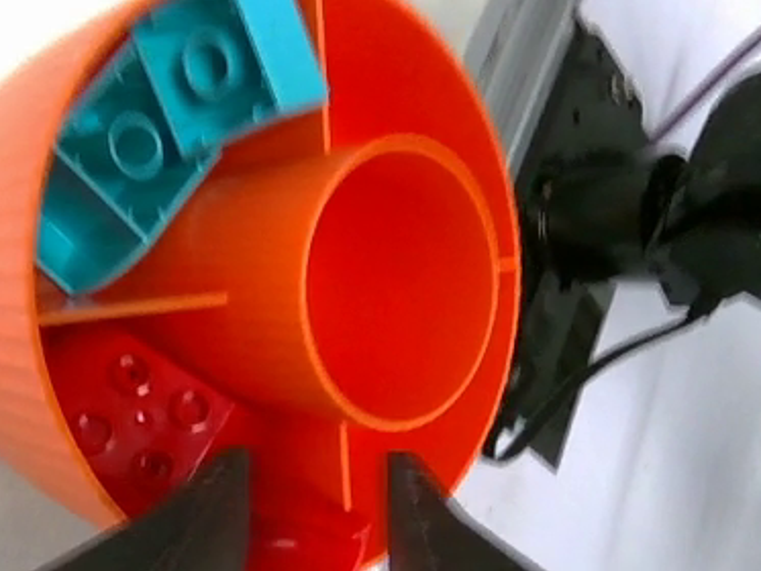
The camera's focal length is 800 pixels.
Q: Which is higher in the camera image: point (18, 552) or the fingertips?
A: The fingertips.
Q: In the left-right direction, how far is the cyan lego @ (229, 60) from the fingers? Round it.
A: Left 2 centimetres.
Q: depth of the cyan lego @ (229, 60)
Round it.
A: 17 centimetres.
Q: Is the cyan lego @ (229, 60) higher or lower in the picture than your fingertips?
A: Higher.
